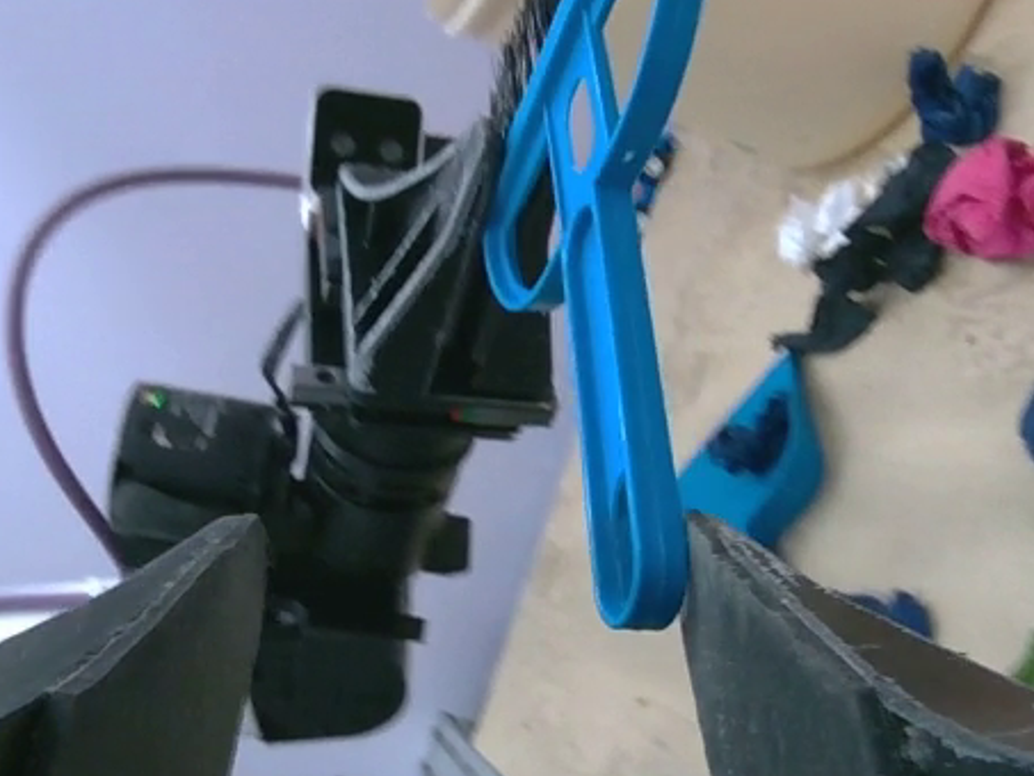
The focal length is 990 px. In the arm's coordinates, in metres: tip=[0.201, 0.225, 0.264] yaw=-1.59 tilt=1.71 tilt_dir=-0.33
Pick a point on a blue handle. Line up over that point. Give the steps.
Blue handle: pixel (592, 279)
Spot straight below the gripper: right of the image
Gap right in the image: about 0.040 m, after correcting for the viewing angle (in raw pixels, the point is left of the landing spot)
Gap up in the image: about 0.043 m
Image right, in the arm's axes = (cos(yaw), sin(yaw)) = (cos(-1.59), sin(-1.59)) = (-0.019, -1.000)
Image up, in the arm's axes = (-sin(yaw), cos(yaw)) = (1.000, -0.019)
Move = gap right * image right + gap up * image up = 0.040 * (-0.019, -1.000) + 0.043 * (1.000, -0.019) = (0.042, -0.041) m
Target = tip + move = (0.201, 0.225) + (0.042, -0.041) = (0.243, 0.184) m
Length of the move = sqrt(0.042^2 + (-0.041)^2) = 0.059 m
Already lined up (within 0.02 m)? 0.059 >= 0.02, so no
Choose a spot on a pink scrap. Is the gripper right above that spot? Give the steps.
Pink scrap: pixel (1000, 204)
Spot straight below the gripper: right of the image
Gap right in the image: about 0.080 m, after correcting for the viewing angle (in raw pixels, the point is left of the landing spot)
Gap up in the image: about 0.259 m
Image right, in the arm's axes = (cos(yaw), sin(yaw)) = (cos(-1.59), sin(-1.59)) = (-0.019, -1.000)
Image up, in the arm's axes = (-sin(yaw), cos(yaw)) = (1.000, -0.019)
Move = gap right * image right + gap up * image up = 0.080 * (-0.019, -1.000) + 0.259 * (1.000, -0.019) = (0.257, -0.085) m
Target = tip + move = (0.201, 0.225) + (0.257, -0.085) = (0.458, 0.140) m
Length of the move = sqrt(0.257^2 + (-0.085)^2) = 0.271 m
Lined up (within 0.02 m)? 0.271 >= 0.02, so no
